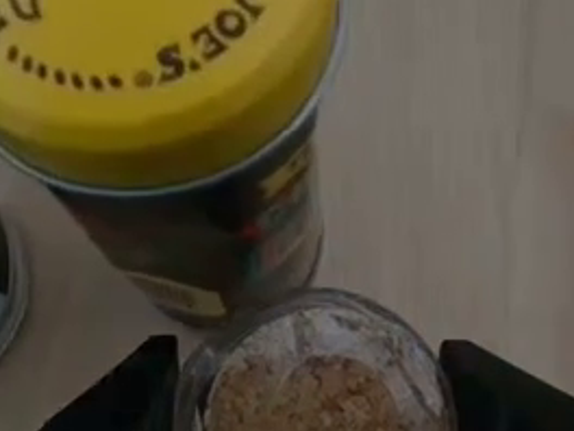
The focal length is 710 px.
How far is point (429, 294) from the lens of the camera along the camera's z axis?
30.8cm

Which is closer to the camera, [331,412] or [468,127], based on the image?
[331,412]

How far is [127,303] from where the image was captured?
0.307 m

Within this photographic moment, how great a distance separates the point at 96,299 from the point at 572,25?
0.851ft

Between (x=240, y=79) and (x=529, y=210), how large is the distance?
0.921ft

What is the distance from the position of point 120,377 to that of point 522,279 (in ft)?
0.837

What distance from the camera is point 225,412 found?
89 mm

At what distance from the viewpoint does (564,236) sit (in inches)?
12.45

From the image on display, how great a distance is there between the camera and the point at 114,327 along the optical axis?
30.4 centimetres

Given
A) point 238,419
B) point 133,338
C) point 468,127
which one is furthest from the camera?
point 468,127

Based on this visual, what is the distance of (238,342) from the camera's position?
0.093 m

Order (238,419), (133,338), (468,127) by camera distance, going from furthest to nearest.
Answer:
1. (468,127)
2. (133,338)
3. (238,419)

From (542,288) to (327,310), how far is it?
239 mm

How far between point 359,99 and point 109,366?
16.8 centimetres

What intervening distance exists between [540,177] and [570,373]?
8.8cm

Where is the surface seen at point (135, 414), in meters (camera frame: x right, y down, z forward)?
(-0.017, 0.022, 0.076)

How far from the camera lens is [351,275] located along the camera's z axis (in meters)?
0.311

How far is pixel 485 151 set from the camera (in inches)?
12.95

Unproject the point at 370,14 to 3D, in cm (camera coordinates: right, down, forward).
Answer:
(4.0, -9.8, 35.1)

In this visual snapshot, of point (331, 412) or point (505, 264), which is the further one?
point (505, 264)

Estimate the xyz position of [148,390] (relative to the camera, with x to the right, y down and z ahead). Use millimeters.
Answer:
(-17, 21, 83)

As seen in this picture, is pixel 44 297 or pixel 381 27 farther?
pixel 381 27

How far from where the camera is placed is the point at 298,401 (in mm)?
89
